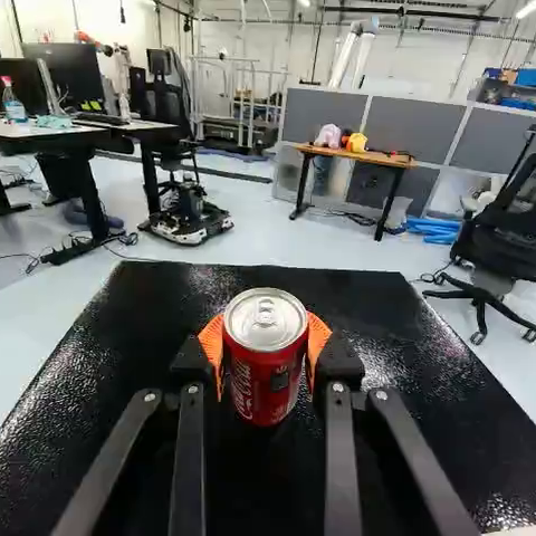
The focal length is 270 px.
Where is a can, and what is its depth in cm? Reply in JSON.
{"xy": [266, 328], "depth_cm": 17.2}
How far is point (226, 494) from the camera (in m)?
0.185
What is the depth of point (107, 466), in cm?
9.3
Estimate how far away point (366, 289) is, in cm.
41.1
